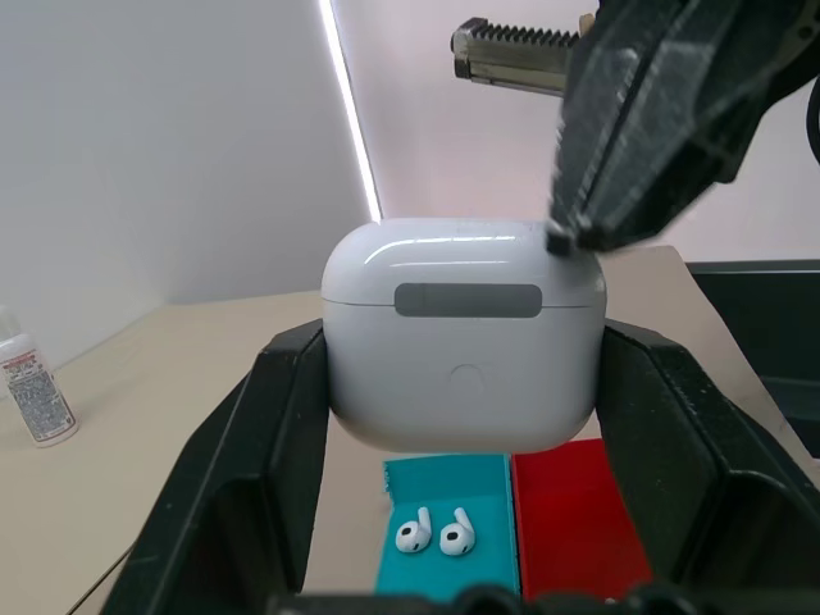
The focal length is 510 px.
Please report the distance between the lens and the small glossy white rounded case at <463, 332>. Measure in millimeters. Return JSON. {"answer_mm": 86}
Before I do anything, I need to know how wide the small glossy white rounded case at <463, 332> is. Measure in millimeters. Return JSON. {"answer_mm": 48}
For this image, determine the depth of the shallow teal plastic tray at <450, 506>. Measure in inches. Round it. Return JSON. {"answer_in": 11}
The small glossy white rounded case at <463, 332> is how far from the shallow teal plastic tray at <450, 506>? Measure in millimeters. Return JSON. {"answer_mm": 222}
